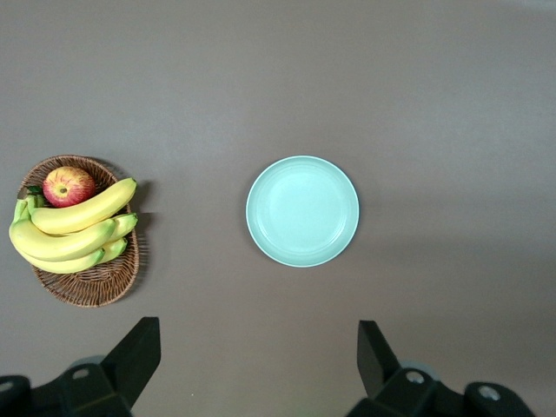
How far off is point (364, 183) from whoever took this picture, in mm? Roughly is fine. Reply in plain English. Roughly 608 millimetres from the viewpoint.
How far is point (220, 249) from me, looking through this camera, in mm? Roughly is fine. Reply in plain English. About 631 millimetres from the camera.
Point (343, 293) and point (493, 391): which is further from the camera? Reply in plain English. The more distant is point (343, 293).
